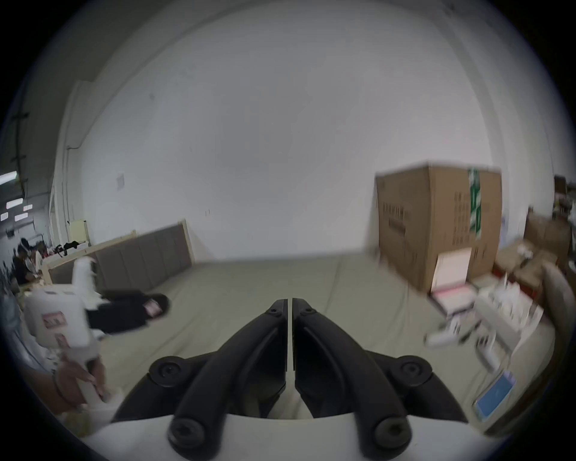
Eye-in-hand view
Tell me if the point at (174, 130) is farther away than the point at (353, 105). Yes.
Which one is more distant from the lens: the point at (242, 160) or the point at (416, 302)? The point at (242, 160).
Can you tell if the point at (385, 142) is more than 40 cm away from the camera? Yes.
